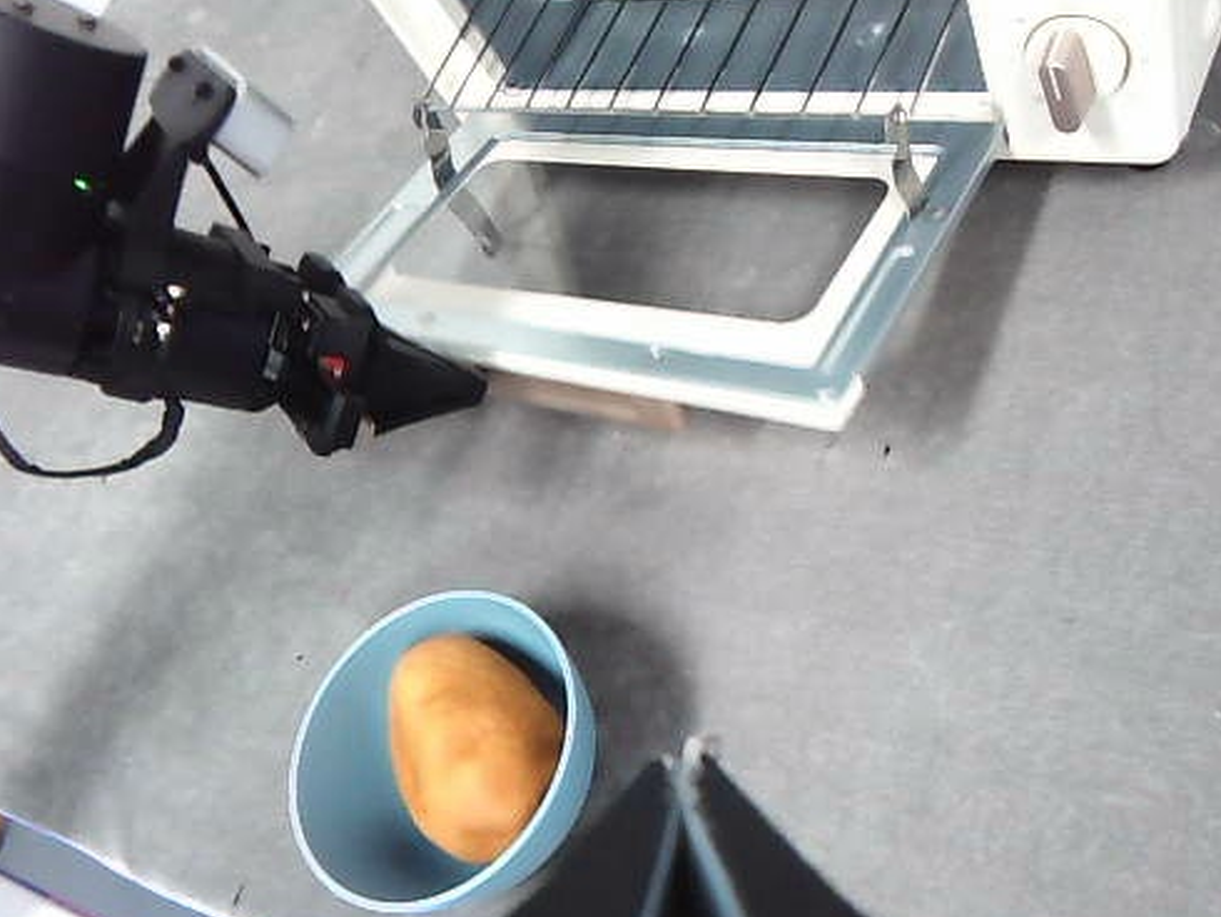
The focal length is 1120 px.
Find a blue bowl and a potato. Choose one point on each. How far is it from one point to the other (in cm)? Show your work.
Blue bowl: pixel (357, 833), depth ≈ 42.9 cm
Potato: pixel (474, 733), depth ≈ 39.9 cm
Offset in the image plane ≈ 6.6 cm
Depth offset = 42.9 − 39.9 = 3.0 cm
Total distance = √(offset in the image plane² + depth offset²) = √(6.6² + 3.0²) = 7.2 cm
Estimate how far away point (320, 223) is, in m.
0.677
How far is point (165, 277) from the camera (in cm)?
39.8
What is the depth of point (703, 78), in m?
0.516
